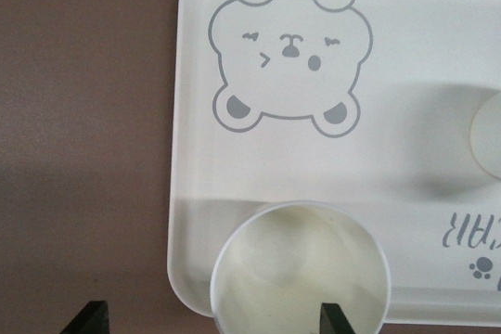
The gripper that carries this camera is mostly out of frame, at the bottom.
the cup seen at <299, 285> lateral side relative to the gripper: right
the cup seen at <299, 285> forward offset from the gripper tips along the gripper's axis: 7 centimetres
